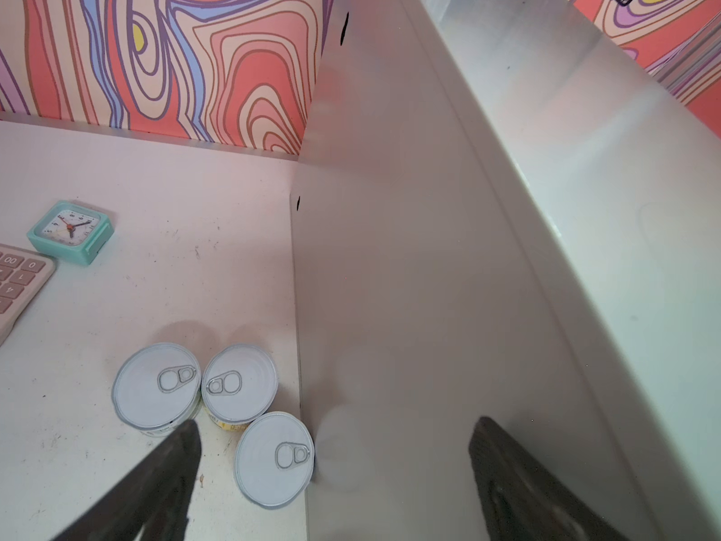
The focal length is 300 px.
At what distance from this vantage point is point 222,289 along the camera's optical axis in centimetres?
40.2

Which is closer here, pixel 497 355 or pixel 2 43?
pixel 497 355

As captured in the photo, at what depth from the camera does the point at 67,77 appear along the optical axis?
1.350 ft

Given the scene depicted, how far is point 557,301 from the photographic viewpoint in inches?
3.46

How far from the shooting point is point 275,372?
32.1 centimetres

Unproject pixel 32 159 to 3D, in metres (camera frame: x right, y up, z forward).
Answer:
(-0.467, 0.148, 0.388)

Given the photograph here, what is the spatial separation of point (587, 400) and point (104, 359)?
0.418 meters

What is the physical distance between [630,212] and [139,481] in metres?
0.164

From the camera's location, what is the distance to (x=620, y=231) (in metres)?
0.103

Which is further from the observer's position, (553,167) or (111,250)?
(111,250)

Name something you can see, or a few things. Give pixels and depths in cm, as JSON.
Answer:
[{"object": "short can", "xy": [274, 459], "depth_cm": 28.3}, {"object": "white table", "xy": [160, 234], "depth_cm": 40.6}]

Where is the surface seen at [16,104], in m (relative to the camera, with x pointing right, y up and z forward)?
(-0.536, 0.242, 0.421)

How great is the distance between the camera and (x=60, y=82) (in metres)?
0.414

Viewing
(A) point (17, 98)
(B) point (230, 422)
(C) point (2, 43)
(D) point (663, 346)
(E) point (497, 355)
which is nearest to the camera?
(D) point (663, 346)

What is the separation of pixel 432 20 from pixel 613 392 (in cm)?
16.3

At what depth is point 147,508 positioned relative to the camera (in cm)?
7.0

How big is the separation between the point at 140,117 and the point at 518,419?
639 mm

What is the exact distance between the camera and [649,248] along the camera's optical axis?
0.103 m
